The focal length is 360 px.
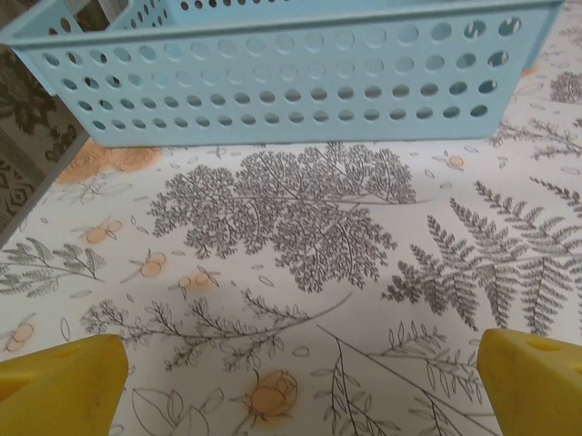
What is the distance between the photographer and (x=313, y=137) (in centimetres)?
22.7

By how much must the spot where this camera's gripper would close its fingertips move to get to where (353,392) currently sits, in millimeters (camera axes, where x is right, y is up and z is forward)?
(21, -34, 45)

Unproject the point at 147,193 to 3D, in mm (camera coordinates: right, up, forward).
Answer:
(-93, 16, 224)

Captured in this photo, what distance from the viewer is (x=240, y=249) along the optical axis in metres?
0.19

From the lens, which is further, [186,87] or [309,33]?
[186,87]

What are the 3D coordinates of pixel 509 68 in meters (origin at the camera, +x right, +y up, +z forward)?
(0.108, 0.075, 0.175)

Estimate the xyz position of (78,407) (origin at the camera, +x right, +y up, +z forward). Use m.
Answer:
(-0.047, -0.041, 0.076)

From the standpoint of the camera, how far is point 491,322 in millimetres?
148

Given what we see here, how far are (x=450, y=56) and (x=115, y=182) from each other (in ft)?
0.70

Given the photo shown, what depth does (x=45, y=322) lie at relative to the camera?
17.5cm

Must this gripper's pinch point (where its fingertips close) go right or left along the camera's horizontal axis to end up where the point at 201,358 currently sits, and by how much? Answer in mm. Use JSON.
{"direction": "left", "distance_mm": 42}

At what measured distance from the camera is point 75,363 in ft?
0.25

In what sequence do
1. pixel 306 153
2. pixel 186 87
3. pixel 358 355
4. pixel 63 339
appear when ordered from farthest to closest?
1. pixel 306 153
2. pixel 186 87
3. pixel 63 339
4. pixel 358 355

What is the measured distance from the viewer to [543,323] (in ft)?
0.48

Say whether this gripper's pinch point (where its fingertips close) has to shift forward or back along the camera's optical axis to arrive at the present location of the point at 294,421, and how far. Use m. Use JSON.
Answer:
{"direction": "forward", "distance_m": 0.041}

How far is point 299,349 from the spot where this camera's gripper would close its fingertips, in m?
0.06

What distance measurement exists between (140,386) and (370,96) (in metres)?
0.18

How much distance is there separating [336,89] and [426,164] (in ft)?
0.23

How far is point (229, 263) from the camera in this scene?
0.18m

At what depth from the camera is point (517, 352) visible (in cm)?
7.7

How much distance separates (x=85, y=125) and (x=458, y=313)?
0.25m

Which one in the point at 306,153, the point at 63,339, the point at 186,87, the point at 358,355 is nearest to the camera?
the point at 358,355

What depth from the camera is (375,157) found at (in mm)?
219

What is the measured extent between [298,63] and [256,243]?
9.8 centimetres

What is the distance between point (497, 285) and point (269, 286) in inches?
4.12

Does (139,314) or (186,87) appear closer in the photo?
(139,314)

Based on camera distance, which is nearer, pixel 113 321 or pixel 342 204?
pixel 113 321
